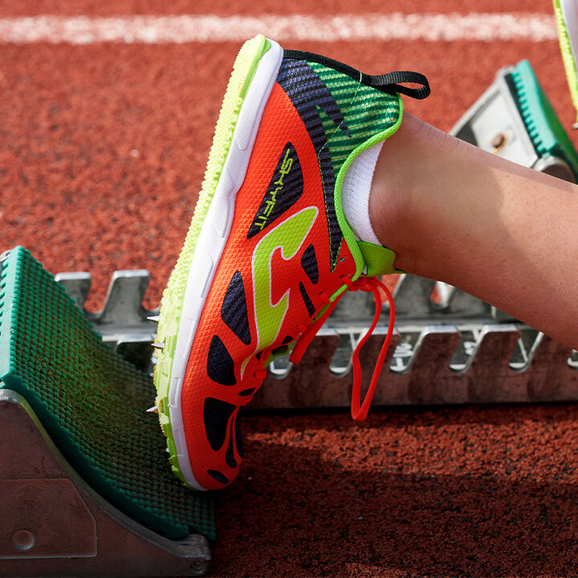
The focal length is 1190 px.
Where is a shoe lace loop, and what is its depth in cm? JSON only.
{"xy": [356, 365], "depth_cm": 75.0}
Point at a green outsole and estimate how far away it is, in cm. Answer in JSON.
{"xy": [202, 208], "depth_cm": 67.2}
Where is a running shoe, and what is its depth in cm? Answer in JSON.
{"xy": [267, 244], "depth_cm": 66.8}
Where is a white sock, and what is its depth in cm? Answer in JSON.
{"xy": [360, 193], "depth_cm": 67.2}
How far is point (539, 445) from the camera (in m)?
0.803
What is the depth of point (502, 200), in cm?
65.7
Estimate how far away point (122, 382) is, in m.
0.773
